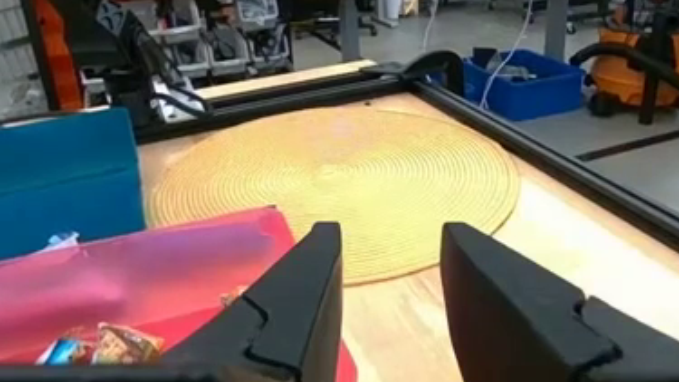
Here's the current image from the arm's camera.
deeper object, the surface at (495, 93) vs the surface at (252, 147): the surface at (495, 93)
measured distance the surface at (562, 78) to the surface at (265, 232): 248.7 centimeters
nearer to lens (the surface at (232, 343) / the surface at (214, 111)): the surface at (232, 343)
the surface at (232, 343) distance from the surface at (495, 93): 276.2 centimeters
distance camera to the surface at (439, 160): 61.3 centimeters
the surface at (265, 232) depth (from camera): 41.9 centimeters
